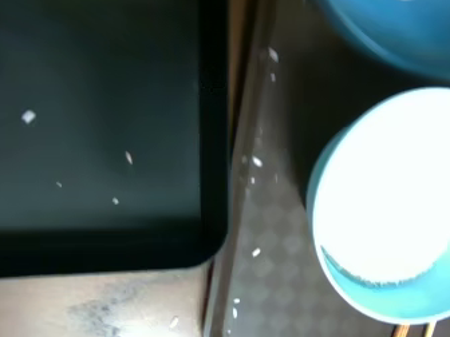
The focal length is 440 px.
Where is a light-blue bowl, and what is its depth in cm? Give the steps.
Location: (427, 298)
Opposite edges: (417, 90), (417, 322)
Size in the image = 322 - 90 = 232 px
True size ≈ 12.7 cm
Depth = focal length × true size / size in the image = 440 × 12.7 / 232 = 24.1 cm
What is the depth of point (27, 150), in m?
0.245
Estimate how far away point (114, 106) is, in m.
0.252
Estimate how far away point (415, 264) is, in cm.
25.9
